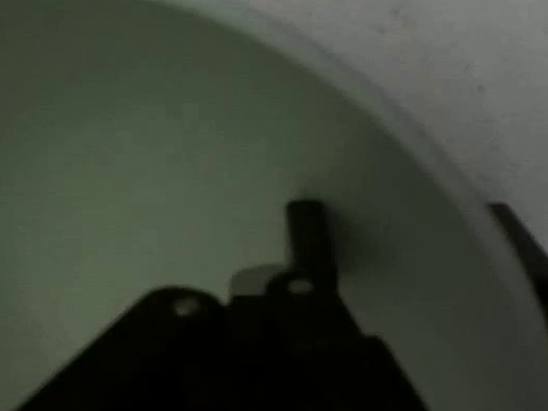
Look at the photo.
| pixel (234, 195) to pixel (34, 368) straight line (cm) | 7 |
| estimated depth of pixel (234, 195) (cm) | 17 |
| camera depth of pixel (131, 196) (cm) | 17 |
